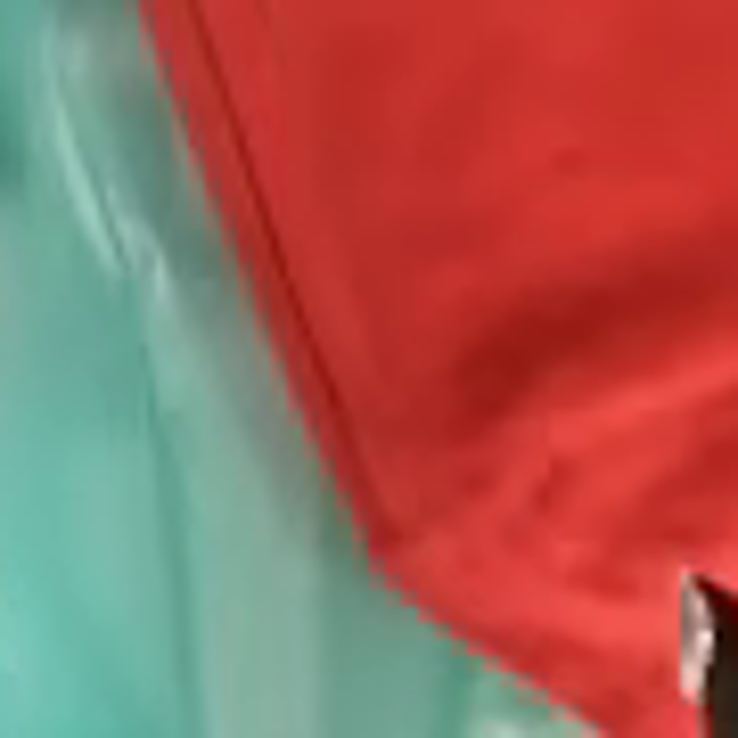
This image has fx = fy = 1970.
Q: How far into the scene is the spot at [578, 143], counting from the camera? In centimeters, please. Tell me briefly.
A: I'd estimate 19.5cm.
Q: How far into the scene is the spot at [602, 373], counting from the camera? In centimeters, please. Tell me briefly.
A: I'd estimate 21.1cm.
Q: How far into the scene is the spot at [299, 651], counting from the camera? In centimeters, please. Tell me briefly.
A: I'd estimate 22.7cm.
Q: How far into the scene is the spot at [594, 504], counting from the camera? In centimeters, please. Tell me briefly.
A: I'd estimate 22.0cm.
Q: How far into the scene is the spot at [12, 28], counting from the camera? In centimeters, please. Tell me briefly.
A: I'd estimate 18.2cm.
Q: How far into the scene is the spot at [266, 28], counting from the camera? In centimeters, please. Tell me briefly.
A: I'd estimate 18.4cm.
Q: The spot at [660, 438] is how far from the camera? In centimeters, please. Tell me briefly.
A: Roughly 21.7cm.
